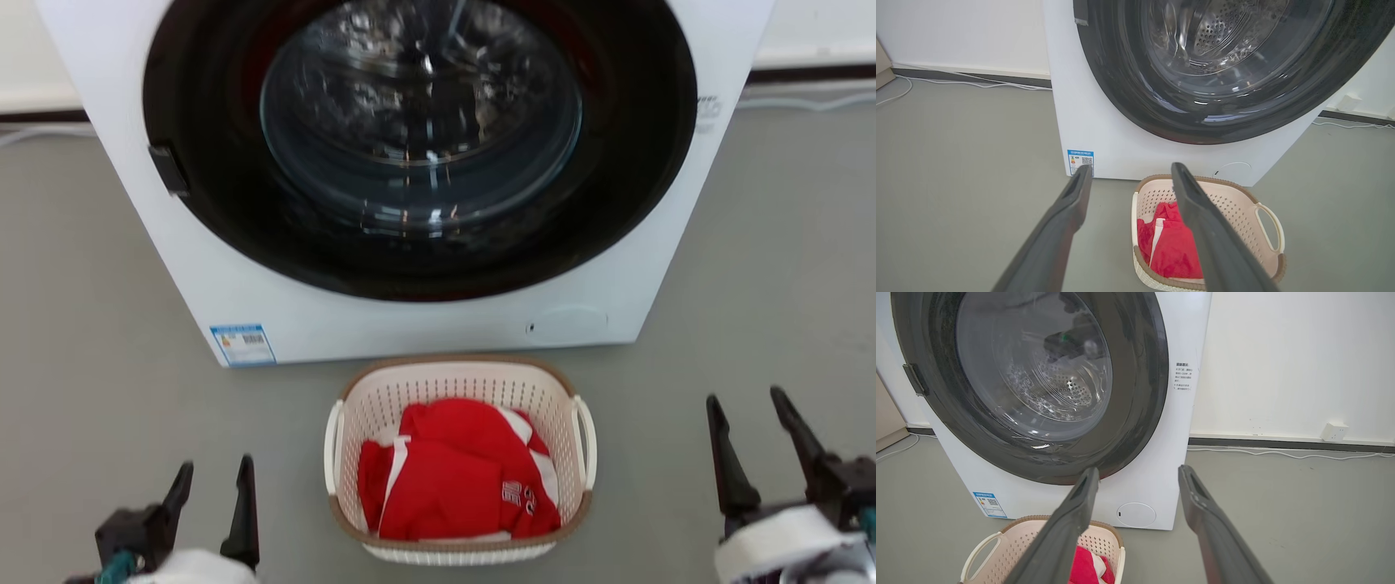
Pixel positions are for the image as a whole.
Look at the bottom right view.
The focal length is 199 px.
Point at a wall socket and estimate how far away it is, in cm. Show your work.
Location: (1334, 431)
Opposite edges: (1330, 441), (1340, 420)
Apparent size = √((1340 − 1330)² + (441 − 420)²) = 23 px
Physical size ≈ 14.2 cm
Depth = focal length × physical size ÷ apparent size = 199 × 14.2 ÷ 23 = 122.9 cm
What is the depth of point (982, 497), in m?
0.639
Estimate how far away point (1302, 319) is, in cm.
87.4
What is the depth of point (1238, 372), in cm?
103.4
